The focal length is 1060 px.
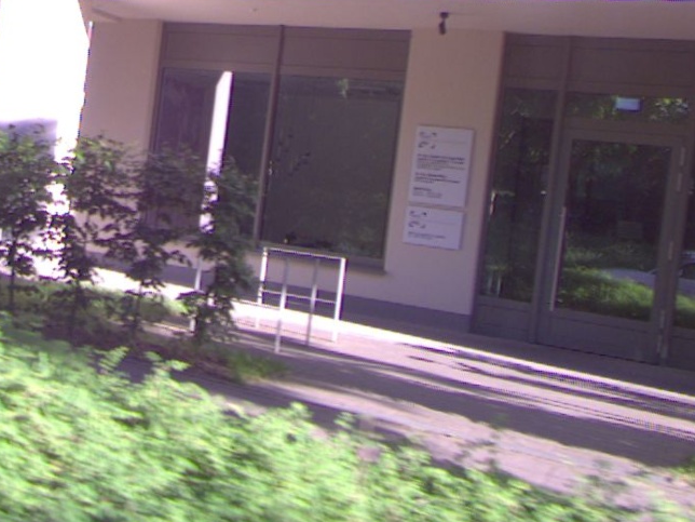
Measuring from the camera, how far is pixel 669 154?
43.6 feet

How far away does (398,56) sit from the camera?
46.8 ft

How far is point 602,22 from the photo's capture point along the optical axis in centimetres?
1253

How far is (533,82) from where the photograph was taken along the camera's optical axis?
13.7 meters

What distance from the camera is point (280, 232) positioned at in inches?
713

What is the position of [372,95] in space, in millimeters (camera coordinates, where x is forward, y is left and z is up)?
(16429, -349, 2397)

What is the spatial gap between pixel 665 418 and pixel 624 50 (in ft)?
17.9

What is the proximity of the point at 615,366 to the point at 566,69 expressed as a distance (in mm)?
3421

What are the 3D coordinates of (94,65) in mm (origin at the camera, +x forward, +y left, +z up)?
(15559, 3747, 2830)

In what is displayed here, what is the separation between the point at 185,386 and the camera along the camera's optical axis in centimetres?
749

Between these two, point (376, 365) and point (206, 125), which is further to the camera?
point (206, 125)

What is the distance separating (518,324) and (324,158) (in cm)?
526

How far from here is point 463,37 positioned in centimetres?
1382

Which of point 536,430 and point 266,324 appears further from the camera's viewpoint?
point 266,324

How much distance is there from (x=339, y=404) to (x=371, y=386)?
106 centimetres

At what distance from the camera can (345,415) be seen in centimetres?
737

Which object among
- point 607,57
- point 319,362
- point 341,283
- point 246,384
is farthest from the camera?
point 341,283

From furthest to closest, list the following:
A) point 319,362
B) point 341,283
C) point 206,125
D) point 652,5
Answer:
point 206,125 → point 341,283 → point 652,5 → point 319,362

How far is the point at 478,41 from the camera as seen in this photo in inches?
543

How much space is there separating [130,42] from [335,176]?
13.8 feet

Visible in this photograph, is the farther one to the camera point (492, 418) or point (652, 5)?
point (652, 5)

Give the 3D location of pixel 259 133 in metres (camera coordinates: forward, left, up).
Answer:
(18.32, 1.51, 2.10)

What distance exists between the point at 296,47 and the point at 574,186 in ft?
13.1
